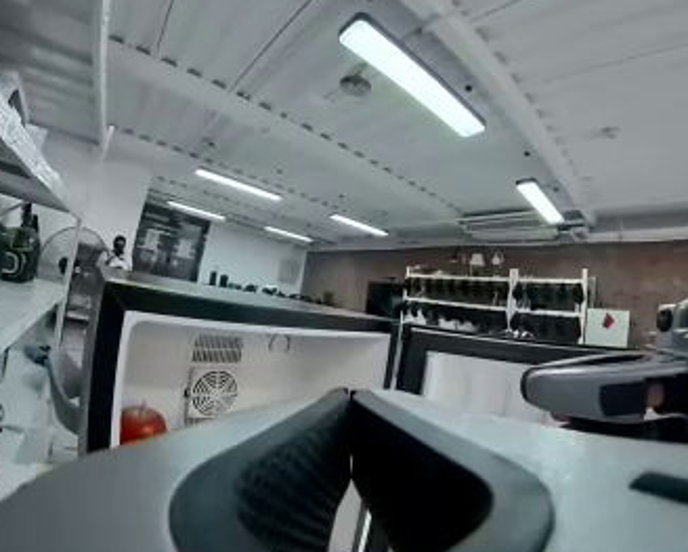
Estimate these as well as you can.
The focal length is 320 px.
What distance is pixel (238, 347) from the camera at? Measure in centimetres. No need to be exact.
Approximately 55 centimetres.
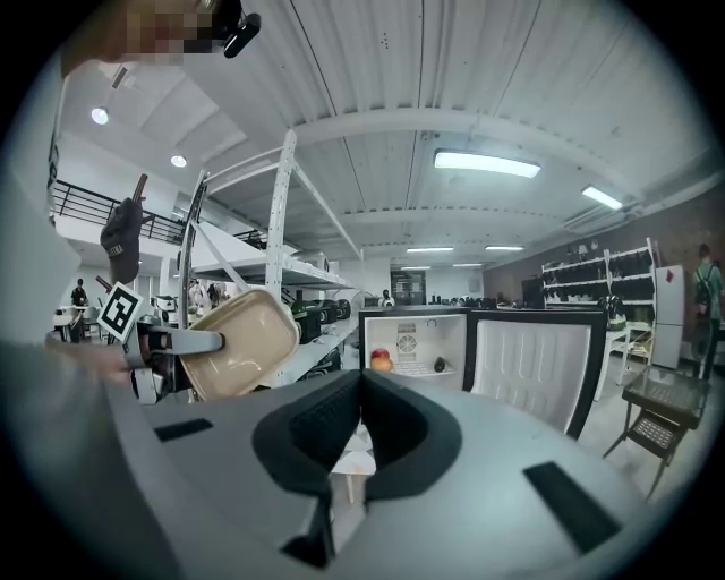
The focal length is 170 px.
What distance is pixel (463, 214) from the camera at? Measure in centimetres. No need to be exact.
Approximately 287 centimetres.
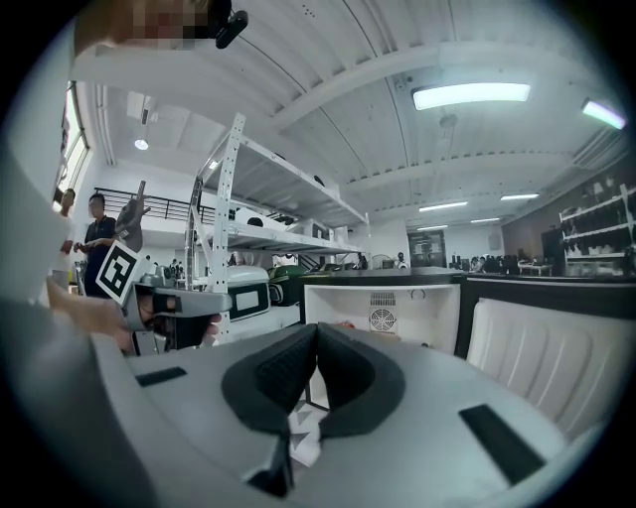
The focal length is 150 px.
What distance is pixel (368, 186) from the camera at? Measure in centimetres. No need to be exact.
Approximately 276 centimetres.
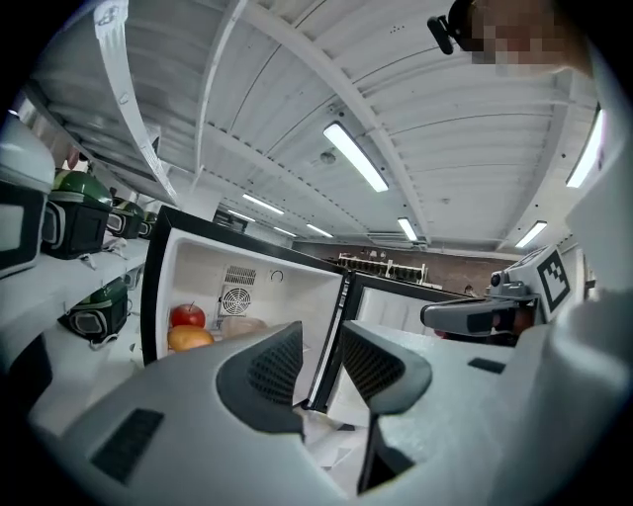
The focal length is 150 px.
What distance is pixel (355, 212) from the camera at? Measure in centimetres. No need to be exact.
Approximately 391 centimetres.
